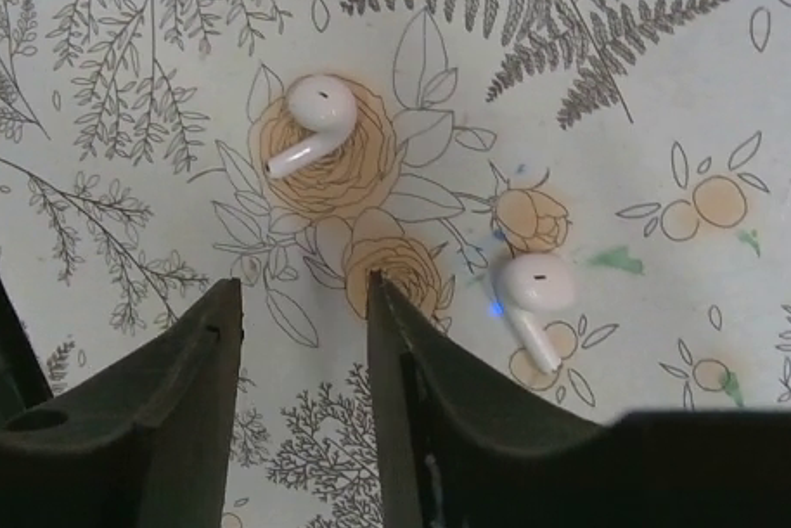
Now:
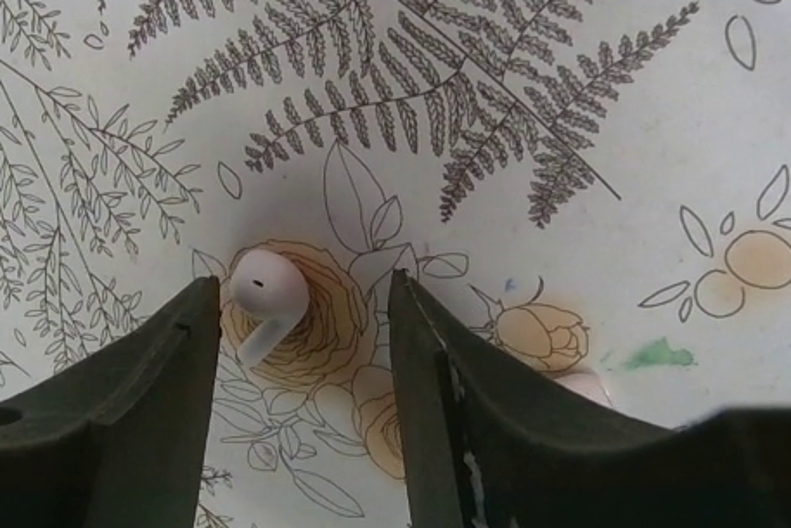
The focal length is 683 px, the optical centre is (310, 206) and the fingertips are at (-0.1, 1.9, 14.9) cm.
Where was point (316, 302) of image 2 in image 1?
[353, 140]
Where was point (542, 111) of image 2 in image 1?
[597, 35]
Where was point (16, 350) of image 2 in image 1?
[47, 112]
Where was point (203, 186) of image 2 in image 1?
[294, 11]
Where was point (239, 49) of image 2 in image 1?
out of view
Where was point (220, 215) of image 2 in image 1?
[299, 41]
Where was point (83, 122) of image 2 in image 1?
out of view
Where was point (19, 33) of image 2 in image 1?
out of view
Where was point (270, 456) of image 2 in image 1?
[254, 271]
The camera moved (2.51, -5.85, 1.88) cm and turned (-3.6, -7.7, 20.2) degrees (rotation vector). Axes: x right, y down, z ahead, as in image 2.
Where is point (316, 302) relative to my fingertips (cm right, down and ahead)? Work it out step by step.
In image 1: (353, 140)
Lens distortion: small
Without the rotation = (353, 140) rotated by (3.6, 7.7, -20.2) degrees = (411, 68)
Shift in y = 68 - 302 = -234 px
Pixels from centre = 68 - 206 = -138 px
Depth = (focal length · move down - pixels from centre · move ahead) / shift = (683 · (-5.85) - (-138) · 1.88) / (-234) = (-3995.55 - (-259.44)) / (-234) = -3736.11 / (-234) = 16.0 cm
Right of the camera = (x - centre x) · depth / focal length = (316 - 310) · 16.0 / 683 = 0.1 cm
Down from the camera = (y - centre y) · depth / focal length = (302 - 206) · 16.0 / 683 = 2.2 cm
From the fingertips = (right, down, depth) - fingertips = (0.1, 2.2, 16.0) - (-0.1, 1.9, 14.9) = (0.2, 0.3, 1.1) cm
If I closed now, would that point be between the fingertips? maybe
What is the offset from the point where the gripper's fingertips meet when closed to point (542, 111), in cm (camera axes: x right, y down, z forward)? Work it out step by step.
In image 1: (597, 35)
Lens distortion: small
Without the rotation = (597, 35) rotated by (3.6, 7.7, -20.2) degrees = (625, -137)
Shift in y = -137 - 111 = -248 px
Pixels from centre = -137 - 206 = -343 px
Depth = (focal length · move down - pixels from centre · move ahead) / shift = (683 · (-5.85) - (-343) · 1.88) / (-248) = (-3995.55 - (-644.84)) / (-248) = -3350.71 / (-248) = 13.5 cm
Right of the camera = (x - centre x) · depth / focal length = (542 - 310) · 13.5 / 683 = 4.6 cm
Down from the camera = (y - centre y) · depth / focal length = (111 - 206) · 13.5 / 683 = -1.9 cm
From the fingertips = (right, down, depth) - fingertips = (4.6, -1.9, 13.5) - (-0.1, 1.9, 14.9) = (4.7, -3.8, -1.4) cm
If I closed now, would that point be between the fingertips? no
